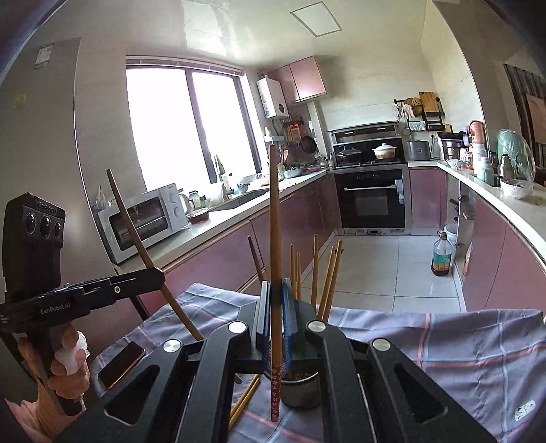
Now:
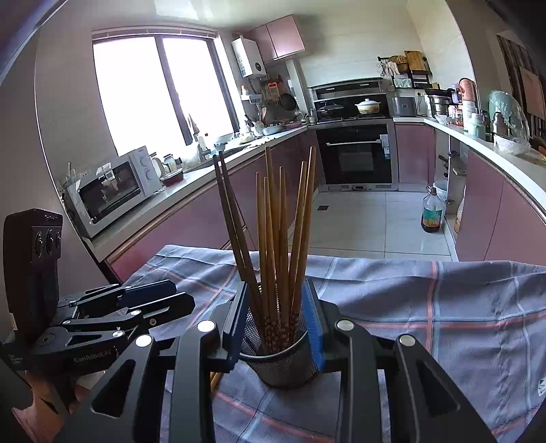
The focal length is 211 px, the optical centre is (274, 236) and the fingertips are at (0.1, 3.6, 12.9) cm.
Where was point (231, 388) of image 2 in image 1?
[258, 408]
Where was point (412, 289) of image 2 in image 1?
[406, 337]
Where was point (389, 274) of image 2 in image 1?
[389, 324]
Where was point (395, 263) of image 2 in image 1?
[396, 315]
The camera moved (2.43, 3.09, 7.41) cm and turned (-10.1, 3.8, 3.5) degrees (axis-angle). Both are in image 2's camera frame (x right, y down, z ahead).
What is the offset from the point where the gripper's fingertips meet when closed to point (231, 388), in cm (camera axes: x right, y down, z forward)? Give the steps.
Match in image 1: (258, 408)
Lens distortion: too large to triangulate
Estimated depth ≈ 19.6 cm
Right of the camera ≈ -5.0 cm
Down from the camera ≈ 17.8 cm
Offset = (right, down, depth) - fingertips = (-5.0, 17.8, 19.6) - (0.1, 3.6, 12.9) = (-5.1, 14.2, 6.7) cm
Would the fingertips close on that exact spot? no
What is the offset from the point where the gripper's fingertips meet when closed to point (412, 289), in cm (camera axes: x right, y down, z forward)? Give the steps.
Match in image 1: (406, 337)
Lens distortion: too large to triangulate
Estimated depth ≈ 22.4 cm
Right of the camera ≈ 18.1 cm
Down from the camera ≈ 6.9 cm
Offset = (right, down, depth) - fingertips = (18.1, 6.9, 22.4) - (0.1, 3.6, 12.9) = (18.0, 3.3, 9.5) cm
Would the fingertips close on that exact spot? no
